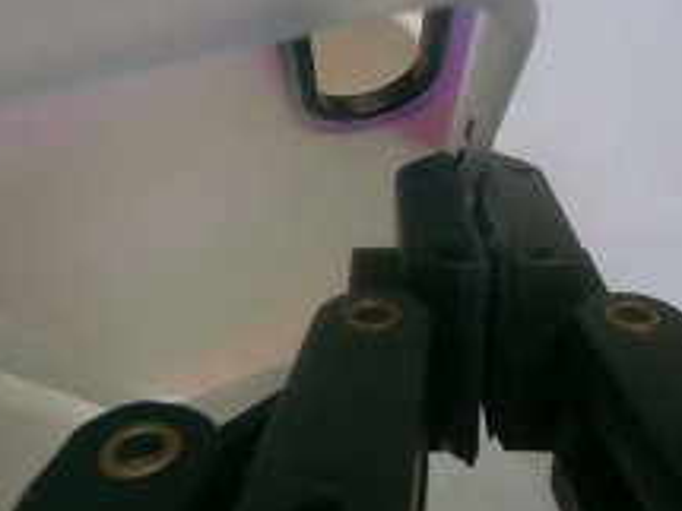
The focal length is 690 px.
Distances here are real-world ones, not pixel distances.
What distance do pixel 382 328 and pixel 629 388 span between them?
1.11 inches

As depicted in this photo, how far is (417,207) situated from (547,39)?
0.141m

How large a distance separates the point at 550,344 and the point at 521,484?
105 millimetres

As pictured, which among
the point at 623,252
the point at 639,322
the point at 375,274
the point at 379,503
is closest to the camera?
the point at 379,503

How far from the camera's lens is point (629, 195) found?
7.90 inches

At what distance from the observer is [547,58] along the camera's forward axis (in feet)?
0.703

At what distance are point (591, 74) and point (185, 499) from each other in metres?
0.195

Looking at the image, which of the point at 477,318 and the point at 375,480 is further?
the point at 477,318

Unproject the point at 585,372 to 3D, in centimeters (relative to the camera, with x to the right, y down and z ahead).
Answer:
(2.7, 1.3, 7.4)

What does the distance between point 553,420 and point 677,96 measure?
0.162 metres

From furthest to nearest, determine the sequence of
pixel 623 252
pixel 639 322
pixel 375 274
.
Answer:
pixel 623 252
pixel 375 274
pixel 639 322

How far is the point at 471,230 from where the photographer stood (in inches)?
3.75

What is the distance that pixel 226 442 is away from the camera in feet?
0.221

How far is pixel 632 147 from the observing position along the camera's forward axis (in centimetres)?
20.5

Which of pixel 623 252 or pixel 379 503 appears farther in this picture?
pixel 623 252

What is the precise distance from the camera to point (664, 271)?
0.193 metres

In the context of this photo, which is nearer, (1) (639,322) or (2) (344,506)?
(2) (344,506)

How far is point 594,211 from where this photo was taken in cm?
19.9

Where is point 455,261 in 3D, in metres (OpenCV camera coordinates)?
(0.015, 0.001, 0.087)

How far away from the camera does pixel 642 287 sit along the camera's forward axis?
0.631 feet

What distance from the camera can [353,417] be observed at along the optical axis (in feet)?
0.214

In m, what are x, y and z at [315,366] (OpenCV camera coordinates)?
(-0.003, 0.012, 0.073)

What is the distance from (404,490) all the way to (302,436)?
0.037 ft
